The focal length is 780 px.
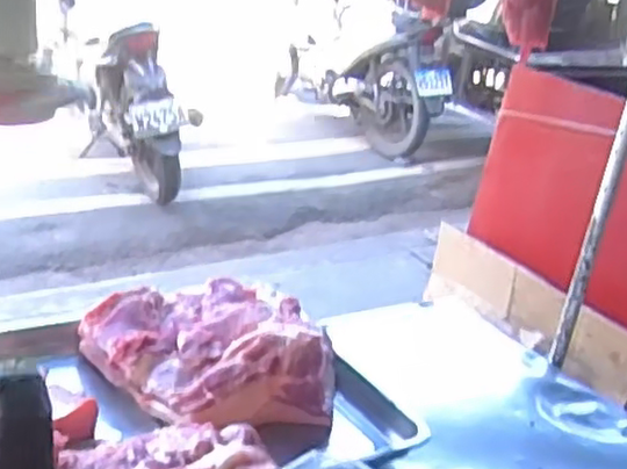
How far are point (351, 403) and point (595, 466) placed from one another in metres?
0.299

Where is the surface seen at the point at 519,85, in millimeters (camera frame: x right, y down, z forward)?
(486, -351, 1899)

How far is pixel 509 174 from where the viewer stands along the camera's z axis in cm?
203.2

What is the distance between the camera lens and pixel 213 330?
91.0 cm

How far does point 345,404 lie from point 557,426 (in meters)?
0.271

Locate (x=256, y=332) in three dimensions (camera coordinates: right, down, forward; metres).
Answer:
(-0.068, 0.116, 0.913)

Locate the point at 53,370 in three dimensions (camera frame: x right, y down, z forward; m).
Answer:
(-0.325, 0.171, 0.959)

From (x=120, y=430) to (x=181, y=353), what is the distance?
0.379 feet

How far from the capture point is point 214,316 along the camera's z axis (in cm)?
96.9

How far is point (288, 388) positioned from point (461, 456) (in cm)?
23.1

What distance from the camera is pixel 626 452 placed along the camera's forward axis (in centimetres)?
97.5

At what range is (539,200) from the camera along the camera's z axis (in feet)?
6.401

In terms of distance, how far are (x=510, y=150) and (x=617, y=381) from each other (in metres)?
0.628

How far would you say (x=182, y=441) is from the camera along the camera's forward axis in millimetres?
778

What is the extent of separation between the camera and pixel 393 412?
894 mm

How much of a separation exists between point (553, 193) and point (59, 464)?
148.1cm

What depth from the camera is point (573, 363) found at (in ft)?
5.669

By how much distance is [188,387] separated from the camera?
855 millimetres
